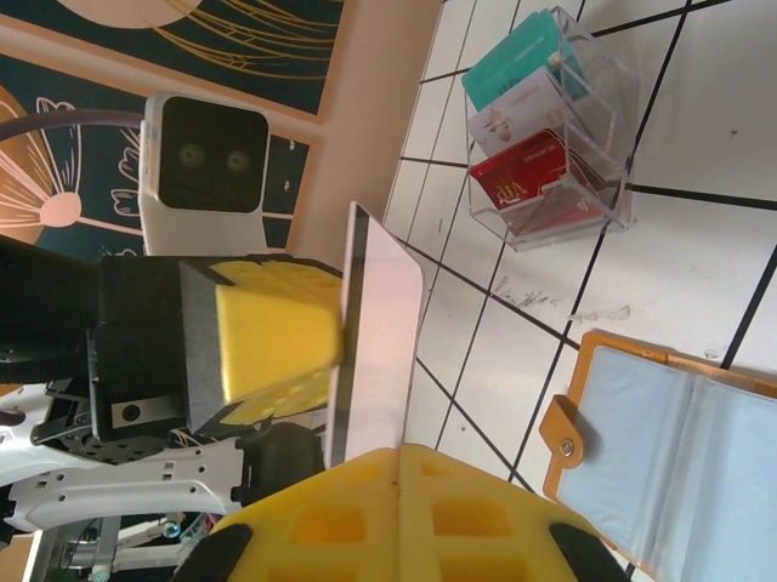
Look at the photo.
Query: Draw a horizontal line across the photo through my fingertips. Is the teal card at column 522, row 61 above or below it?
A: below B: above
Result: B
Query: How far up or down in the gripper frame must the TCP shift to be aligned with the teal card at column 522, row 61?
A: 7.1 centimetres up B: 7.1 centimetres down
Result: A
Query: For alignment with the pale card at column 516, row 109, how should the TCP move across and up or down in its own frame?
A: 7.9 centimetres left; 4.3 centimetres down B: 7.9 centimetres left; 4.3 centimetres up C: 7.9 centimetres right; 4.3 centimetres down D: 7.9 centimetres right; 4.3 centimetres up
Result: D
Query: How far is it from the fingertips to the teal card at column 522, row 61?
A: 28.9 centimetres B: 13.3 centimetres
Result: A
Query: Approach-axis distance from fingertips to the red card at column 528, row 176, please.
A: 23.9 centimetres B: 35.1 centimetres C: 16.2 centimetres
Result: A
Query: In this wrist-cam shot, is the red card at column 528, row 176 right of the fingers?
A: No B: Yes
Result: B
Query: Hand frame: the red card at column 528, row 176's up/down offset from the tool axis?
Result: 0.5 centimetres up
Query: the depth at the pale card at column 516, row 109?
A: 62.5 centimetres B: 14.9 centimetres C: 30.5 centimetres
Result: C
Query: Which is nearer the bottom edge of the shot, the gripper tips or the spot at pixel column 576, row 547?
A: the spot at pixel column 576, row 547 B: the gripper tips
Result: A
